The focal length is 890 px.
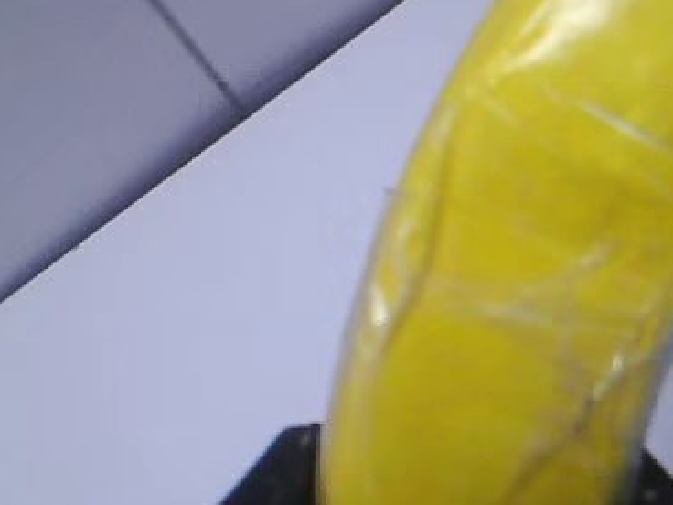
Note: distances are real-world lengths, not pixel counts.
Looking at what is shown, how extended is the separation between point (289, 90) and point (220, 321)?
5.28 inches

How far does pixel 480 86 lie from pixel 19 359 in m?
0.45

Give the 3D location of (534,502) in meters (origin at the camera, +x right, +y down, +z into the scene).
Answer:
(0.019, 0.024, 0.086)

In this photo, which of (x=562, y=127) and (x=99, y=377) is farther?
(x=99, y=377)

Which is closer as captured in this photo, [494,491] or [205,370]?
[494,491]

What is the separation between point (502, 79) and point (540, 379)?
2.9cm

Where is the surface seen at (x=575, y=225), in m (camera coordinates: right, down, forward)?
(0.023, -0.003, 0.084)

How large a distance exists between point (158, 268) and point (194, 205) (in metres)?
0.04

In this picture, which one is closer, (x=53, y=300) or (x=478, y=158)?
(x=478, y=158)

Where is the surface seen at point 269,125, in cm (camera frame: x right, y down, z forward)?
(-3.6, -6.9, 49.8)

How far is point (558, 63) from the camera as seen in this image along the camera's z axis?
83 millimetres

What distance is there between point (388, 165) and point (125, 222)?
0.488ft

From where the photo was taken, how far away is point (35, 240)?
523 mm

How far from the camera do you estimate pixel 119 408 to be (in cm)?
46.4

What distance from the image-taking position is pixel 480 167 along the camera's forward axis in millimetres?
84

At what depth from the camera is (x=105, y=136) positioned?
506 millimetres

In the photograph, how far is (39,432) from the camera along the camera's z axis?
1.547ft

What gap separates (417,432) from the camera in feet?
0.28

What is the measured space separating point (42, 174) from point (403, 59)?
20.1 centimetres

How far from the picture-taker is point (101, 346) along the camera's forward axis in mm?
480

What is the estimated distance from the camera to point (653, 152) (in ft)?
0.27
